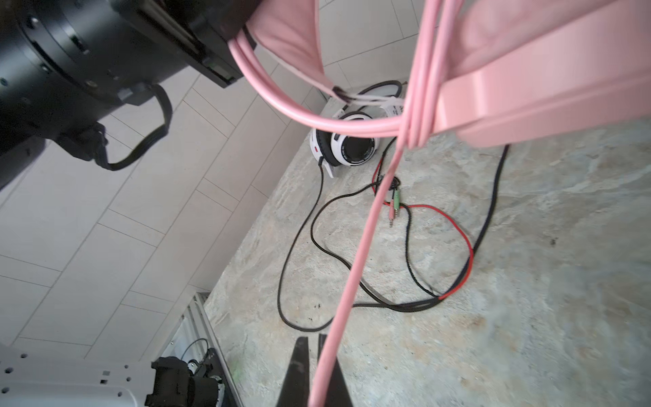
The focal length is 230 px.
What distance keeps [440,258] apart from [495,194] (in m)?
0.109

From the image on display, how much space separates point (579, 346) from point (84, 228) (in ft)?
2.713

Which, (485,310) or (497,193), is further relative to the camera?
(497,193)

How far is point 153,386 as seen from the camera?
13.74 inches

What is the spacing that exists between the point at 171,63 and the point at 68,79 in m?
0.052

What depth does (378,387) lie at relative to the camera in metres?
0.296

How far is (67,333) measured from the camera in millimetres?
545

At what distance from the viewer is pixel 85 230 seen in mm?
517

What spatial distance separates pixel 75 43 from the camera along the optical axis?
0.114 m

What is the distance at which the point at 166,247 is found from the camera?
0.622 m

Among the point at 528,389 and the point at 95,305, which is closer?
the point at 528,389

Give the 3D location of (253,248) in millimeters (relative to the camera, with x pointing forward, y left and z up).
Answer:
(617, 163, -74)

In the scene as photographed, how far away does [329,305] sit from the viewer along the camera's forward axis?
1.291 feet

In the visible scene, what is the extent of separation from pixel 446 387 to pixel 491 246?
16.5cm

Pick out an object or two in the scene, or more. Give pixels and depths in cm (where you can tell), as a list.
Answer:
- white-and-black headset [348, 144]: 44.6 cm
- thin red wire [471, 257]
- pink cable [358, 262]

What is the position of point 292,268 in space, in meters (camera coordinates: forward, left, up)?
(0.493, 0.047, -0.101)

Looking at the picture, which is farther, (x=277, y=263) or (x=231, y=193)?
(x=231, y=193)

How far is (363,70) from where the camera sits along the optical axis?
0.621 m
